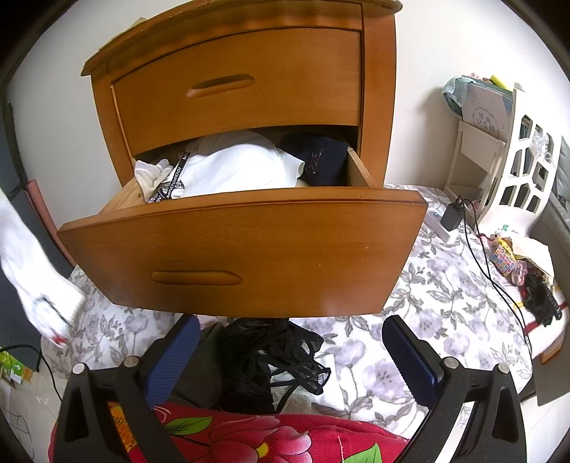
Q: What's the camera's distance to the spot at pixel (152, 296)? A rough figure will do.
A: 22 cm.
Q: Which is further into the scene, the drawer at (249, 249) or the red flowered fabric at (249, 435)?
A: The drawer.
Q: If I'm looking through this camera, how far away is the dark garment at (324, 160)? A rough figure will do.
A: 29 cm.
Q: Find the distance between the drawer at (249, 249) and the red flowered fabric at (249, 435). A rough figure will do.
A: 13 cm.
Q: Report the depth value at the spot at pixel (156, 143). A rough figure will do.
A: 27 cm.
